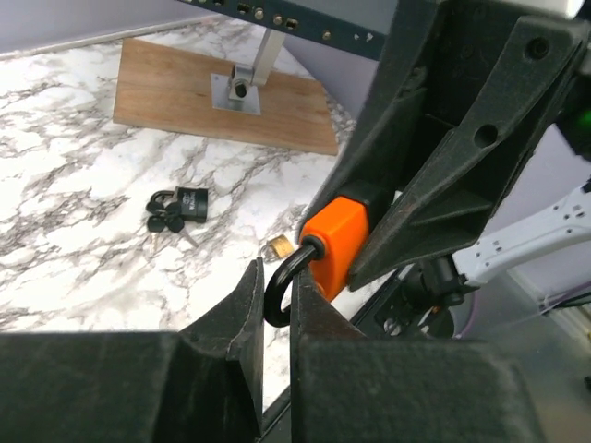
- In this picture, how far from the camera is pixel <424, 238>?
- 17.3 centimeters
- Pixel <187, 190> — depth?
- 58.3 centimeters
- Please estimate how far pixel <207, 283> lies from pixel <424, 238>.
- 43.2 centimeters
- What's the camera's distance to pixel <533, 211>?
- 75.9 centimeters
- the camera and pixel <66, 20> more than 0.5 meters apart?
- yes
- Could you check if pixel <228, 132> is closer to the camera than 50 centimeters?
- no
